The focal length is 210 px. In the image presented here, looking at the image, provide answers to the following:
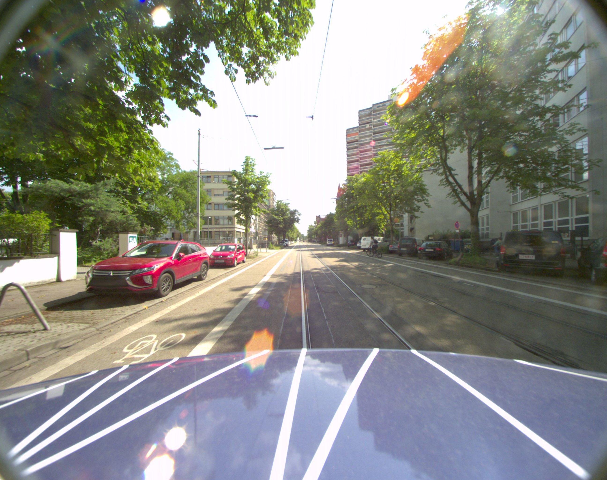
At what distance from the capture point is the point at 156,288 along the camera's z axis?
587cm

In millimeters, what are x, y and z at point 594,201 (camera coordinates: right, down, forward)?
(17636, -2488, 12983)

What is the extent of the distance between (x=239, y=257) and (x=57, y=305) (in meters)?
8.80

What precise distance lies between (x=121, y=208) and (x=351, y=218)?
115 ft

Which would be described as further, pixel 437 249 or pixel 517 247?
pixel 437 249

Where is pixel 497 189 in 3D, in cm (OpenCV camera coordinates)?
(2112, -582, 2338)

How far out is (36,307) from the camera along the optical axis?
5.43 metres

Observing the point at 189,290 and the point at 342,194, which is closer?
the point at 189,290

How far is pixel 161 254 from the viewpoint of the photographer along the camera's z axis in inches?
311

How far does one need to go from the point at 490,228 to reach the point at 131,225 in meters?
34.2

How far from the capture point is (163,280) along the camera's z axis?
616 centimetres

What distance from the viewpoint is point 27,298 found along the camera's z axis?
6.34 meters

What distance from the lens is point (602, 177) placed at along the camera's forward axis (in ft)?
42.0

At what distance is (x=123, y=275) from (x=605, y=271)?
43.1ft

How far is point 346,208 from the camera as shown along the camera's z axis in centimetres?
4090

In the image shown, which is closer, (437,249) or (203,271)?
(203,271)

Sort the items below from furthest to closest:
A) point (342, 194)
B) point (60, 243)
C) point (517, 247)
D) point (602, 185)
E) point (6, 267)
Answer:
point (342, 194)
point (602, 185)
point (517, 247)
point (60, 243)
point (6, 267)

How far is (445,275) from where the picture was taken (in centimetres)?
977

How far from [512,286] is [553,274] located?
3021 millimetres

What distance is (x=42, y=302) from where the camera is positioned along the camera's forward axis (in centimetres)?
586

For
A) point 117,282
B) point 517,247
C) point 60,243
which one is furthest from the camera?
point 517,247

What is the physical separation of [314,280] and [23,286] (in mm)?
9564

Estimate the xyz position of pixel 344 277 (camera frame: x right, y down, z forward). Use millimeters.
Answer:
(1735, 1525, 9209)
